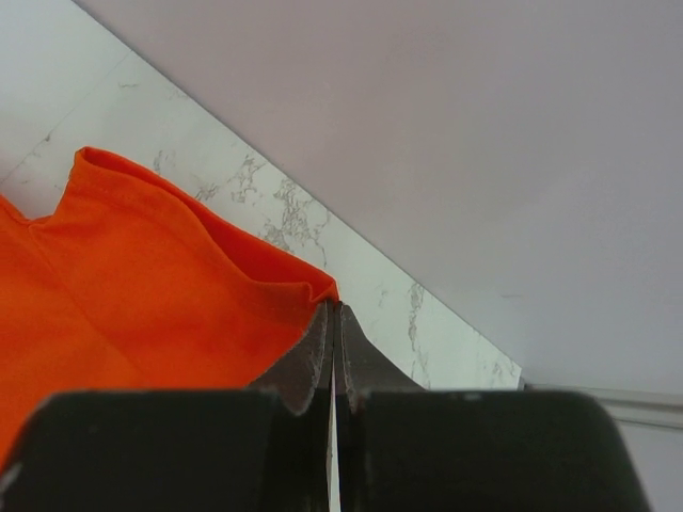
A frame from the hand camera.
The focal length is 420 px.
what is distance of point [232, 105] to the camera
31.2 cm
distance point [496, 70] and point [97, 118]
25.2 cm
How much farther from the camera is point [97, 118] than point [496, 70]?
6.6 cm
